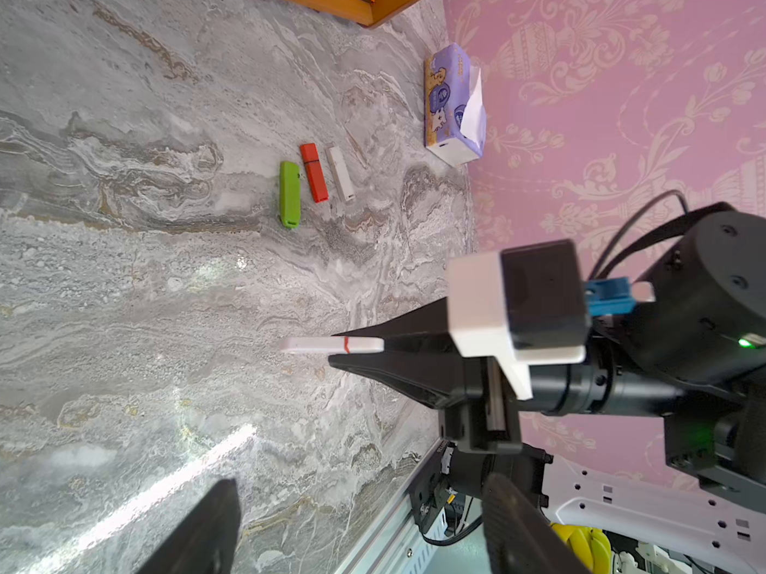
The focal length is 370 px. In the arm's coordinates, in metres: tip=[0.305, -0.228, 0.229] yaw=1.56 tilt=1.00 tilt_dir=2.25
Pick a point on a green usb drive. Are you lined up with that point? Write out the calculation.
Green usb drive: pixel (288, 168)
Going straight down, the gripper lands at: (102, 395)
Gap right in the picture ≈ 0.137 m
Gap up in the picture ≈ 0.179 m
Picture right, in the arm's axes = (cos(yaw), sin(yaw)) = (cos(1.56), sin(1.56)) = (0.011, 1.000)
Picture up, in the arm's axes = (-sin(yaw), cos(yaw)) = (-1.000, 0.011)
Move = gap right × picture right + gap up × picture up = 0.137 × (0.011, 1.000) + 0.179 × (-1.000, 0.011) = (-0.177, 0.139) m
New position = tip + move = (0.305, -0.228) + (-0.177, 0.139) = (0.128, -0.089) m
Length of the move = √((-0.177)² + 0.139²) = 0.225 m
Lined up (within 0.02 m)? 0.225 ≥ 0.02, so no
